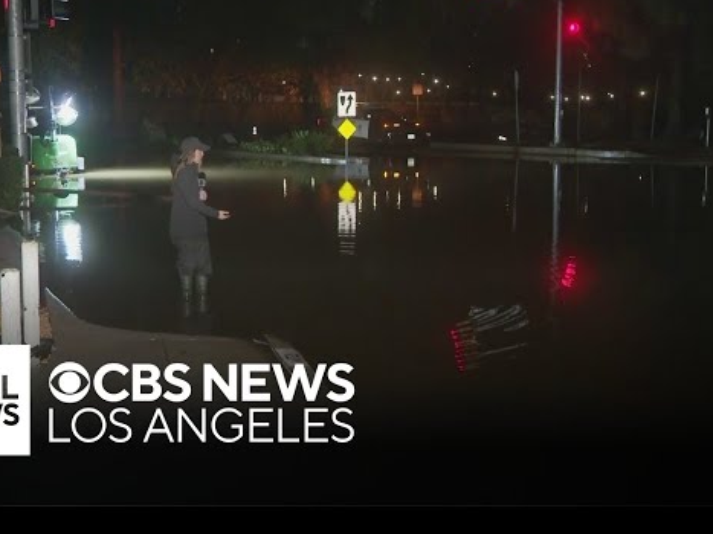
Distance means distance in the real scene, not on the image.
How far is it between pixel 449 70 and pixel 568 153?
2659cm

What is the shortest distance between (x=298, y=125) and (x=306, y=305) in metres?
52.7

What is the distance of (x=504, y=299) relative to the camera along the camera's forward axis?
1431 cm

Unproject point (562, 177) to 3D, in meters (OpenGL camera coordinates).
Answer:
(4.99, 2.16, -35.36)

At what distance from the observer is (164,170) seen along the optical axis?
37610 millimetres

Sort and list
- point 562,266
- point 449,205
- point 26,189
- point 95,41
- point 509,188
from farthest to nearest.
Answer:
point 95,41 > point 509,188 > point 449,205 > point 562,266 > point 26,189

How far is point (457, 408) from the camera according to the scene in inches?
379

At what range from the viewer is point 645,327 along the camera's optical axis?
12.9 metres

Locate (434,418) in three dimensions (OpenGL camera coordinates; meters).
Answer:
(0.50, -0.97, -9.37)

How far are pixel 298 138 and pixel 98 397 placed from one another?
3765 centimetres

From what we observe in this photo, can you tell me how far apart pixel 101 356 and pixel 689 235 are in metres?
12.1

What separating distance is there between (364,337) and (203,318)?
5.22 ft

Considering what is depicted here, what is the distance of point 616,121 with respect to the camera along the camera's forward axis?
67851 mm

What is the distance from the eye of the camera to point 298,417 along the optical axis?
9346 mm

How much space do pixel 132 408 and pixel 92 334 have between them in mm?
2546

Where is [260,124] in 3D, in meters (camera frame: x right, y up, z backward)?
(-4.57, 6.79, -69.42)

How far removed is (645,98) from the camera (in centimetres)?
6714

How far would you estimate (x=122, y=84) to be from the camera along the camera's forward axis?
5997 centimetres

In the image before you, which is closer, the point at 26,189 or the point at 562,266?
the point at 26,189

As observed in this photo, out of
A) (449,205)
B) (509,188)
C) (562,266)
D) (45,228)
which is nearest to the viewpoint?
(562,266)

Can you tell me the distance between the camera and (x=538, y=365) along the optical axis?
11.1 metres

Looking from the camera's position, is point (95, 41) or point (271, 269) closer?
point (271, 269)

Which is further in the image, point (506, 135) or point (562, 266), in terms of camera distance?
point (506, 135)
